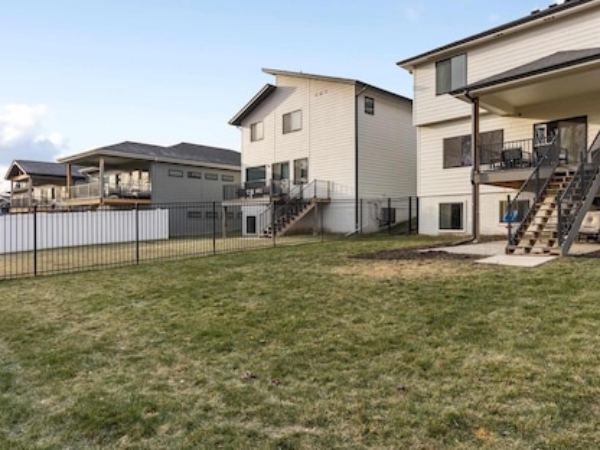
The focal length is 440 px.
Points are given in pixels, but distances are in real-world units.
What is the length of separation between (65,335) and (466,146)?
1621cm

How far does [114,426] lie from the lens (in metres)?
3.46

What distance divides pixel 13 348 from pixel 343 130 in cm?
1860

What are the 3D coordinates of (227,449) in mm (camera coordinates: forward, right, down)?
(2969, -469, 1481)

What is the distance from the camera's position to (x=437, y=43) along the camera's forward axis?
59.7ft

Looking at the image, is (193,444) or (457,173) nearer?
(193,444)

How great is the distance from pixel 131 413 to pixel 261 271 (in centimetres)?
620

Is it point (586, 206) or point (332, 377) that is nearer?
point (332, 377)

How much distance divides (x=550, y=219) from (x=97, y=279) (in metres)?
11.2

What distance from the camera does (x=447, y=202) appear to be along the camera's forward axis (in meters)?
18.5

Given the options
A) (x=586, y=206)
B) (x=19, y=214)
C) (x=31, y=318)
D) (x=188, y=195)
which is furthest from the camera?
(x=188, y=195)

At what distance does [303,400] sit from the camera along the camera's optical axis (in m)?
3.61

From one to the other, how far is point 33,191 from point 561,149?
4018cm

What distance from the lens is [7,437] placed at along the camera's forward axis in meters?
3.44

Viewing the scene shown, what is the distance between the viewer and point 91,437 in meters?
3.33

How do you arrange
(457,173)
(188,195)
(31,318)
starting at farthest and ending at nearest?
(188,195)
(457,173)
(31,318)

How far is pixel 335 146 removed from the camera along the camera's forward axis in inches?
892

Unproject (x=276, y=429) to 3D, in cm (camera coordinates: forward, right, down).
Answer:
(319, -16, 146)

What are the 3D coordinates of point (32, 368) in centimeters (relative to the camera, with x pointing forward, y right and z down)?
(490, -279, 151)

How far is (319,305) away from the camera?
6489mm

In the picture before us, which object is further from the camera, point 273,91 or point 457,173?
point 273,91

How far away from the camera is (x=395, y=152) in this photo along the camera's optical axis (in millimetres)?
23591

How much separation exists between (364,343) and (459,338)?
3.40 feet
